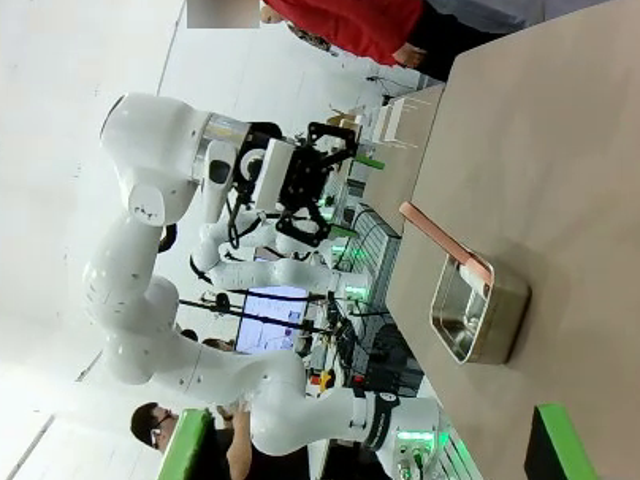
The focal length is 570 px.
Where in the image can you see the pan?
(477, 306)

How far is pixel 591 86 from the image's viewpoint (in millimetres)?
603

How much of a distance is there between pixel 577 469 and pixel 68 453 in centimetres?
391.8

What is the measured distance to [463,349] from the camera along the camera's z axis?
2.335ft

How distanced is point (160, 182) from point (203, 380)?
0.469m

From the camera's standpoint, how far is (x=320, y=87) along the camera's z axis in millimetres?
4442

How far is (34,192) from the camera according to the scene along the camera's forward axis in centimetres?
436.0

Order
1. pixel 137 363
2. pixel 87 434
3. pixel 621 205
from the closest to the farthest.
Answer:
pixel 621 205 → pixel 137 363 → pixel 87 434

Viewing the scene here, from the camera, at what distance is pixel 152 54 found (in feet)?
13.797

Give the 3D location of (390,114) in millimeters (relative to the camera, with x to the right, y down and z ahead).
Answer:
(289, -528, 2361)

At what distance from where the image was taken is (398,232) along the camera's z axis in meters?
2.043

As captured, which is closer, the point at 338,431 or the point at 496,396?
the point at 496,396

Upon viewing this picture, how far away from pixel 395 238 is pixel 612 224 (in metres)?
1.595

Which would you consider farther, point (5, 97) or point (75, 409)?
point (5, 97)

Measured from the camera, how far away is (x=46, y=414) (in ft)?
12.002

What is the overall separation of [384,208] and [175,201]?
163.9 cm

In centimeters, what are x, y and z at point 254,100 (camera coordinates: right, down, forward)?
(-52.7, -109.2, 440.6)

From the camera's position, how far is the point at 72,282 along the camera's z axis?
459.9 centimetres
